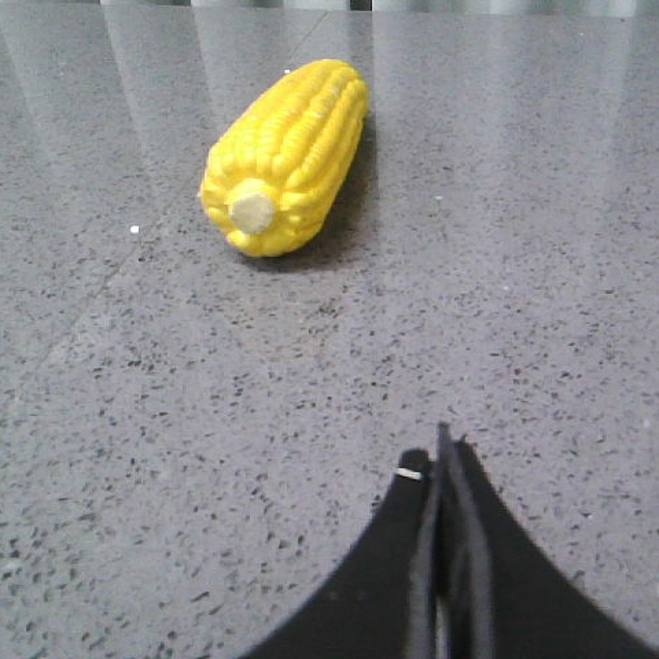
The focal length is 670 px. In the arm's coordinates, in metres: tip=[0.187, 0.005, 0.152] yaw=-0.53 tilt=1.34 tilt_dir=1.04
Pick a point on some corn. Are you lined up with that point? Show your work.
Corn: at (278, 165)
Going straight down, the gripper lands at: (451, 645)
Gap right in the image ~ -0.055 m
Gap up in the image ~ 0.146 m
Image right, in the arm's axes = (cos(yaw), sin(yaw)) = (cos(-0.53), sin(-0.53)) = (0.863, -0.506)
Image up, in the arm's axes = (-sin(yaw), cos(yaw)) = (0.506, 0.863)
Move = gap right * image right + gap up * image up = -0.055 * (0.863, -0.506) + 0.146 * (0.506, 0.863) = (0.026, 0.154) m
New position = tip + move = (0.187, 0.005) + (0.026, 0.154) = (0.213, 0.159) m
Length of the move = sqrt(0.026**2 + 0.154**2) = 0.156 m
Lined up (within 0.02 m)? 0.156 >= 0.02, so no
